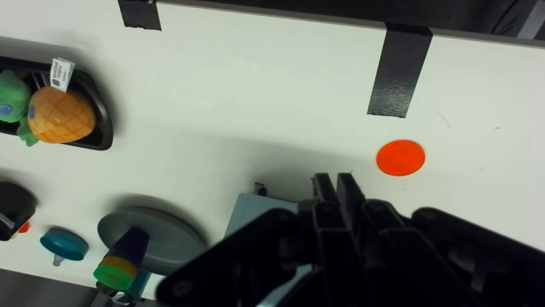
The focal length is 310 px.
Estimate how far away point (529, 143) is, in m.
0.413
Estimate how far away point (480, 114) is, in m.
0.398
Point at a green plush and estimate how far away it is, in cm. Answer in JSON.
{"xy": [13, 98], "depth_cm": 46.0}
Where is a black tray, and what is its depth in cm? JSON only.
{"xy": [106, 132], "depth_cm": 49.1}
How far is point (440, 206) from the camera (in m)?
0.511
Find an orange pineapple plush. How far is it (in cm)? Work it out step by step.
Location: (61, 115)
Edge pixels: (56, 143), (67, 92)
Size in pixels = √((67 - 56)² + (143 - 92)²) = 52 px
Physical size ≈ 7.6 cm
Depth = focal length · physical size / size in pixels = 310 · 7.6 / 52 = 45.3 cm
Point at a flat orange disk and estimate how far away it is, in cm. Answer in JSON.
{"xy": [400, 158], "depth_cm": 46.2}
